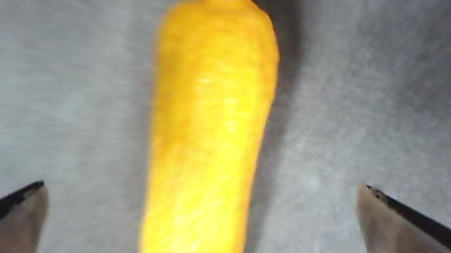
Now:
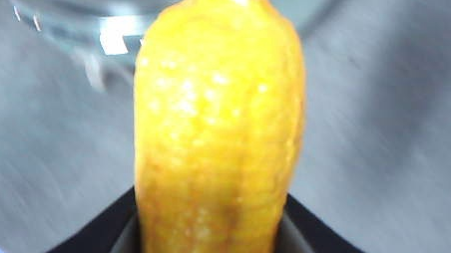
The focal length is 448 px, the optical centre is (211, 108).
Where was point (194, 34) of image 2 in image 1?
moved
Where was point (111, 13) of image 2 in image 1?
out of view
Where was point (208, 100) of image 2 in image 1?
moved
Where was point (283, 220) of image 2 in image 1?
on the gripper
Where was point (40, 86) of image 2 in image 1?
out of view
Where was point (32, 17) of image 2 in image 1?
out of view
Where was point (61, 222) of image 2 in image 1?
out of view
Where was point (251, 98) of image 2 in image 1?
moved
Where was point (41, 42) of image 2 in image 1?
out of view
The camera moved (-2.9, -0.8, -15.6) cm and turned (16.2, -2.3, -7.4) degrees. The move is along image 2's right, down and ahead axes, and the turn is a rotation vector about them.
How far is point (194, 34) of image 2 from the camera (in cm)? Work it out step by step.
In image 1: it moved, so can't triangulate
Estimated depth ≈ 9.1 cm
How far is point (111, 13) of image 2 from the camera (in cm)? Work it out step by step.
In image 1: out of view, so can't triangulate
Estimated depth ≈ 21.9 cm
